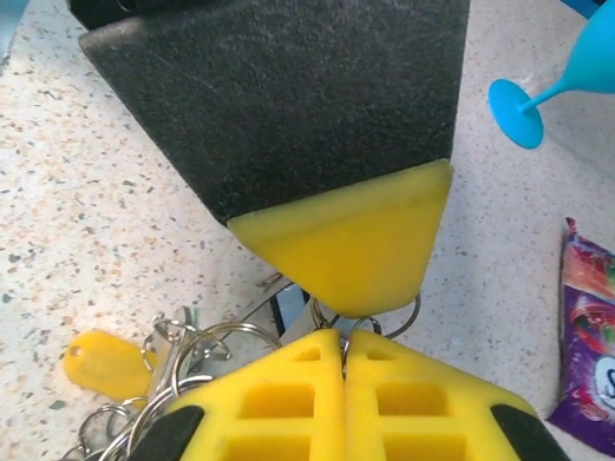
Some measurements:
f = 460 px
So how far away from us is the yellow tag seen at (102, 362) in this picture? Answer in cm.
19.3
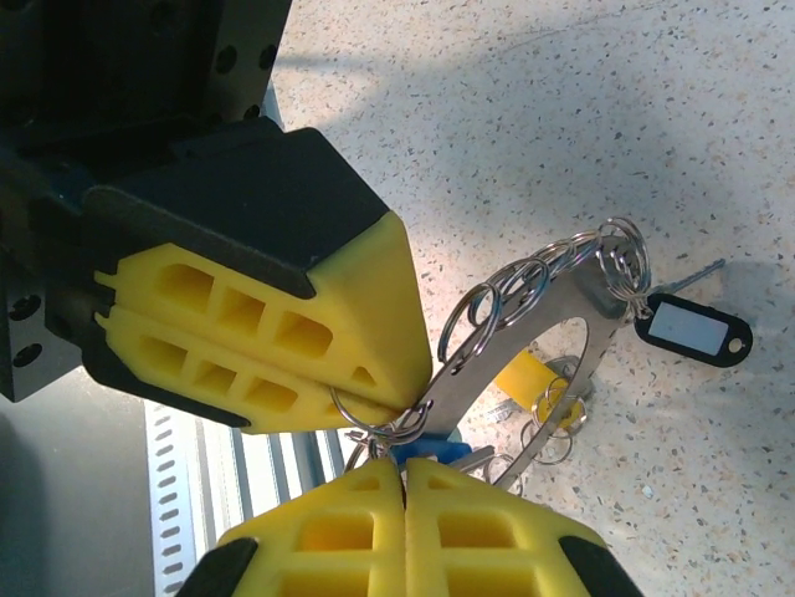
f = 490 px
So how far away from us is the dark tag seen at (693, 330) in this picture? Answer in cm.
19.6
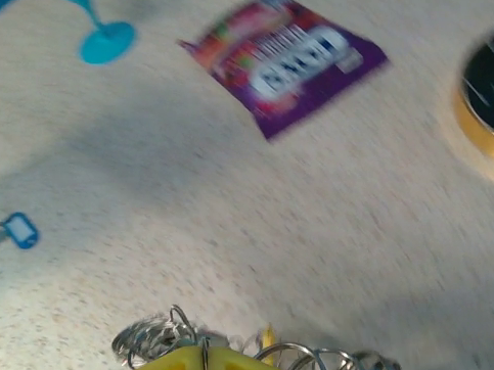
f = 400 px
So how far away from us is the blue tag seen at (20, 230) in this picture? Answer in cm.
38.0
